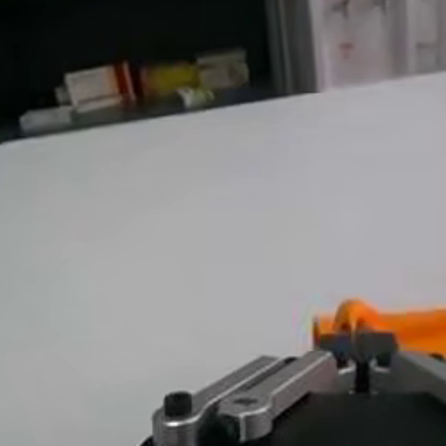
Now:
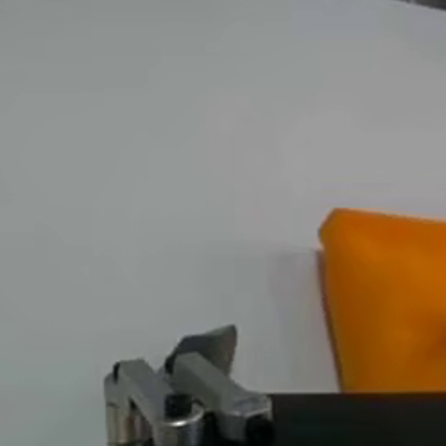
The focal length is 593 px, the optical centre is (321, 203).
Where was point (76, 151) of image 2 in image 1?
[176, 323]
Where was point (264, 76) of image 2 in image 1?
[326, 193]
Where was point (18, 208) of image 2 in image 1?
[139, 393]
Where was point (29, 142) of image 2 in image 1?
[136, 329]
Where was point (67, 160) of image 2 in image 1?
[170, 335]
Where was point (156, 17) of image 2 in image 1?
[219, 174]
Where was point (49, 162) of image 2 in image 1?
[156, 341]
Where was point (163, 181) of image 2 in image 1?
[258, 327]
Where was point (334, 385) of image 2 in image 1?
out of view
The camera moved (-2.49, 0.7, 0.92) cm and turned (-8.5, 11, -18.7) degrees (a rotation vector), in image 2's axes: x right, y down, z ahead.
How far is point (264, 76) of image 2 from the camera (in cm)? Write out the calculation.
Same point in image 1: (326, 193)
Lens distortion: small
With the camera's turn undone = (326, 193) rotated by (8.5, -11, 18.7) degrees = (230, 88)
Shift in x = 230 − 264 = -34 px
Pixels from centre = 230 − 321 = -91 px
Depth = (focal length × move right − pixels from centre × move ahead) ÷ shift = (593 × (-2.49) − (-91) × 0.92) ÷ (-34) = (-1476.57 − (-83.72)) ÷ (-34) = -1392.85 ÷ (-34) = 41.0 cm
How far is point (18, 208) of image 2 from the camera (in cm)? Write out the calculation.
Same point in image 1: (139, 393)
Lens distortion: small
With the camera's turn undone = (139, 393) rotated by (8.5, -11, 18.7) degrees = (-28, 223)
Shift in x = -28 − 18 = -46 px
Pixels from centre = -28 − 321 = -349 px
Depth = (focal length × move right − pixels from centre × move ahead) ÷ shift = (593 × (-2.49) − (-349) × 0.92) ÷ (-46) = (-1476.57 − (-321.08)) ÷ (-46) = -1155.49 ÷ (-46) = 25.1 cm
